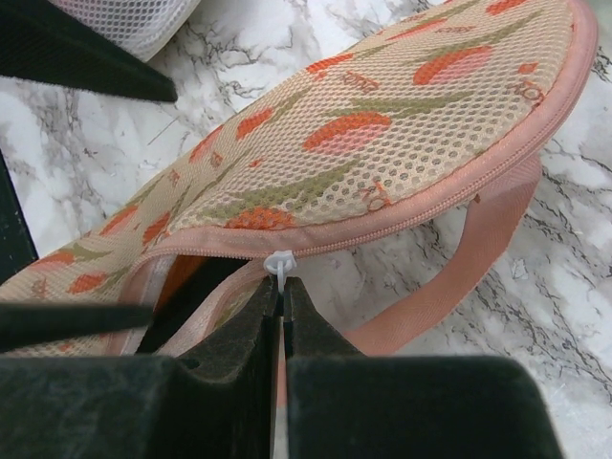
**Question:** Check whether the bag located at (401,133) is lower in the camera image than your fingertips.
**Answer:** No.

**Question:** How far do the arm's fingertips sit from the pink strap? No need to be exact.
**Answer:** Around 8 centimeters to the pink strap.

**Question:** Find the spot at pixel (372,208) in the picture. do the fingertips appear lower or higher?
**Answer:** In the picture, the fingertips appear lower than the spot at pixel (372,208).

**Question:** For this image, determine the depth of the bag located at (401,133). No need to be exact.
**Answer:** 13 centimeters, roughly.

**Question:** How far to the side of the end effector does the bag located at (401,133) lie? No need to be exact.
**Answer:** 4 centimeters to the right.

